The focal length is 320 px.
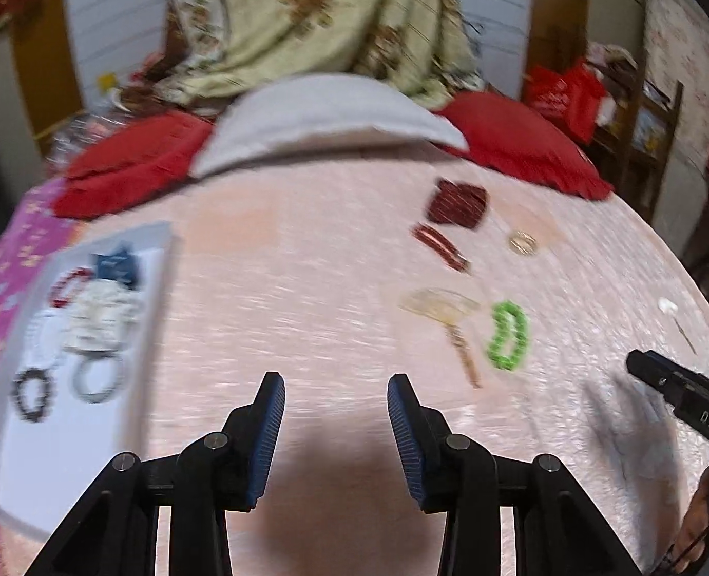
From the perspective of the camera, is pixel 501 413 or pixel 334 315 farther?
pixel 334 315

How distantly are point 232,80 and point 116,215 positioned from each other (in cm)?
55.1

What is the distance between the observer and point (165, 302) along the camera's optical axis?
26.6cm

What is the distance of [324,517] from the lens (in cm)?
15.4

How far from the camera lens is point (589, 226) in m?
0.395

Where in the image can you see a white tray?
(10, 465)

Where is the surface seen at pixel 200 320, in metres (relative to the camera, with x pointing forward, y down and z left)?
(0.254, 0.027, 0.135)

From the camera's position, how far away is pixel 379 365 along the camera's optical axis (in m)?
0.232

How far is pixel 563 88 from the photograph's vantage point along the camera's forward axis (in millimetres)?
842

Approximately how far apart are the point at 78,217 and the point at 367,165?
20.11 inches

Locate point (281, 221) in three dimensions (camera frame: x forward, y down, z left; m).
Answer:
(0.355, -0.078, 0.084)

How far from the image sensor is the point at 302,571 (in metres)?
0.127

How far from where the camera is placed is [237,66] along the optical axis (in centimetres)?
72.1

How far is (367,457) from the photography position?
0.601 ft

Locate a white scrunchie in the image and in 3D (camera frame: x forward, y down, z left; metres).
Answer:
(100, 314), at (0.213, 0.020, 0.224)

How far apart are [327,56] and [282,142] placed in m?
0.485

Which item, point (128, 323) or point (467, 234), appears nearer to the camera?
point (128, 323)

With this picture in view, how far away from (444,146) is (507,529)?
1.868ft

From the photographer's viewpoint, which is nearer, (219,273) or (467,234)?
(219,273)
